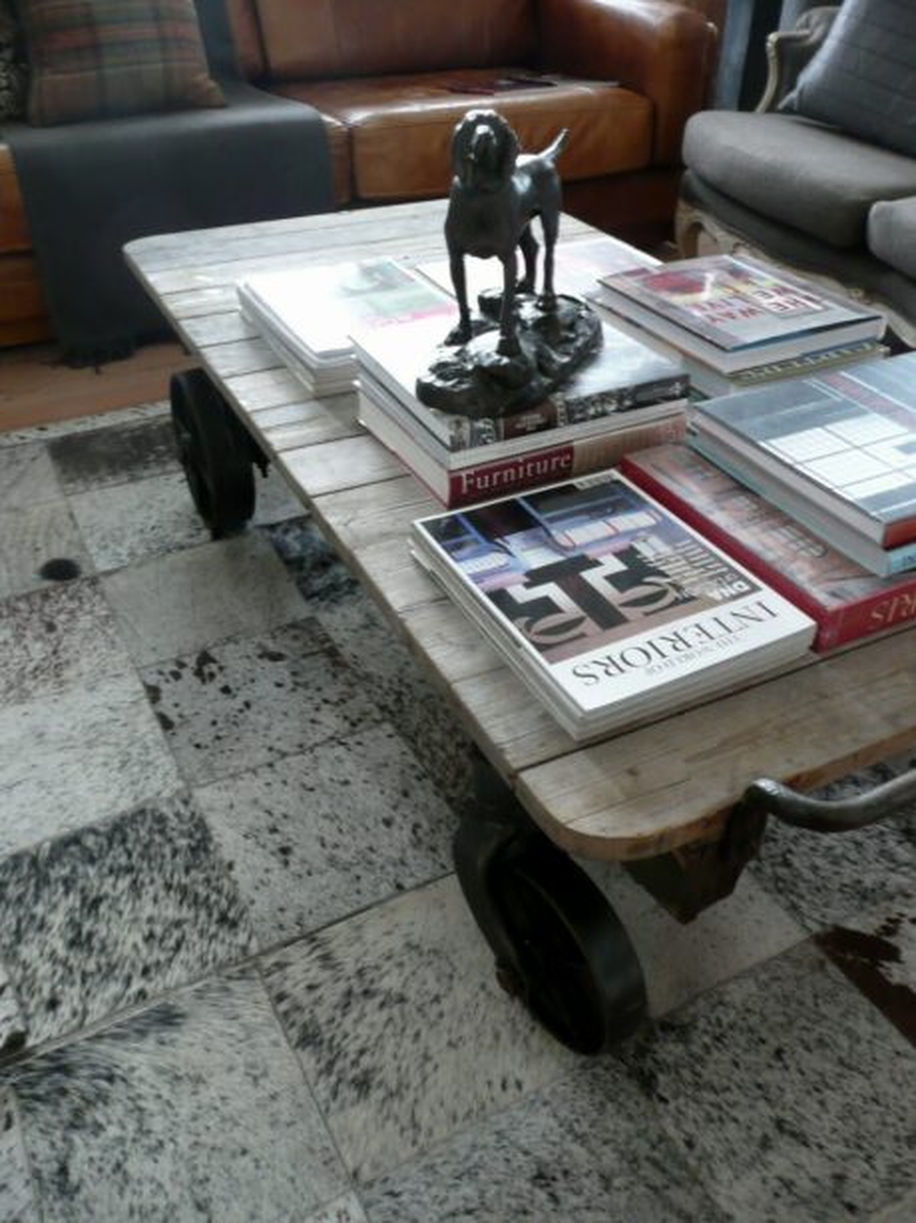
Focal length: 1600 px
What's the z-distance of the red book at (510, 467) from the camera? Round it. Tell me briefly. Estimated at 130 cm.
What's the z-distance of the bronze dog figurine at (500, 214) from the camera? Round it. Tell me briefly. Estimated at 127 cm.
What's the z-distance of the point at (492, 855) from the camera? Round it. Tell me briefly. Estimated at 126 cm.
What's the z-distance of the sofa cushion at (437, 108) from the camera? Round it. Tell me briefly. Estimated at 254 cm.
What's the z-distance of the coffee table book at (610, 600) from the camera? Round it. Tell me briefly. Estimated at 115 cm.
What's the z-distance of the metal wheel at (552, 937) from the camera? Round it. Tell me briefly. Estimated at 127 cm.
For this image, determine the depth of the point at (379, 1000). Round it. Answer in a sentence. The point at (379, 1000) sits about 133 cm away.
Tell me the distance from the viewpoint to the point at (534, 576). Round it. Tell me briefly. About 118 cm from the camera.
